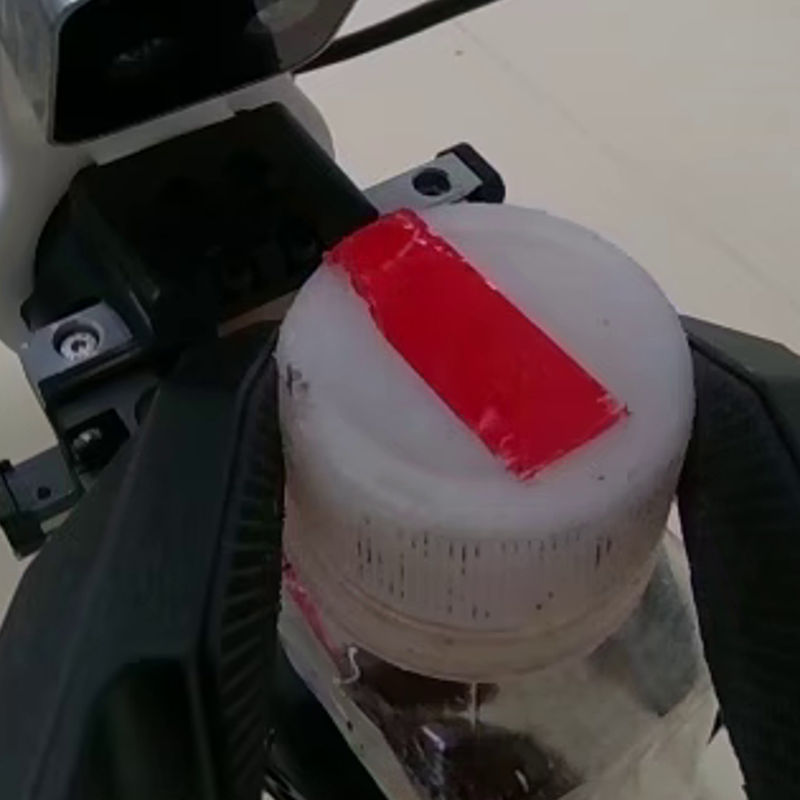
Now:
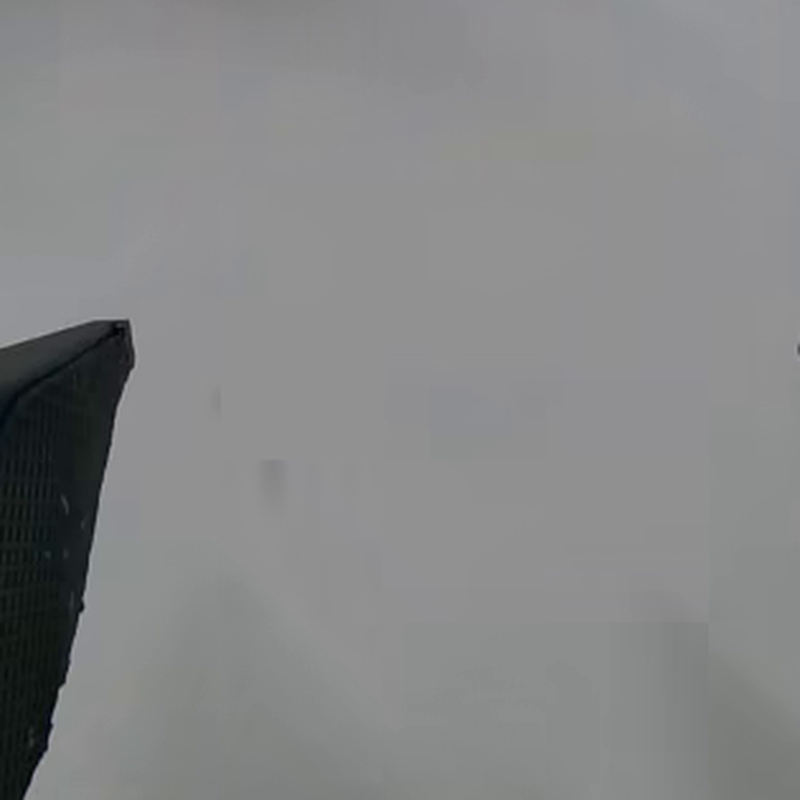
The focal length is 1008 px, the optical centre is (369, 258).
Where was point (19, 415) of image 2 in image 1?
on the gripper
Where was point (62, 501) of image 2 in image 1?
on the gripper
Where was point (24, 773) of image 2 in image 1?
on the gripper
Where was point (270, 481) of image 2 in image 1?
out of view
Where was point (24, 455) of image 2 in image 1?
on the gripper
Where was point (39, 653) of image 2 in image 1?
on the gripper
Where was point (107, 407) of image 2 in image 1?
on the gripper
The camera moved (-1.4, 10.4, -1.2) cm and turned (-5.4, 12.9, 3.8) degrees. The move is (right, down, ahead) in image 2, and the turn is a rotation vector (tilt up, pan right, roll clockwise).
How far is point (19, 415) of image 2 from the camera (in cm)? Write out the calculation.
Same point in image 1: it moves with the camera, so can't triangulate
Estimated depth ≈ 7.5 cm
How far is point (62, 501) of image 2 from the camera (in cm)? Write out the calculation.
Same point in image 1: it moves with the camera, so can't triangulate
Estimated depth ≈ 8.2 cm
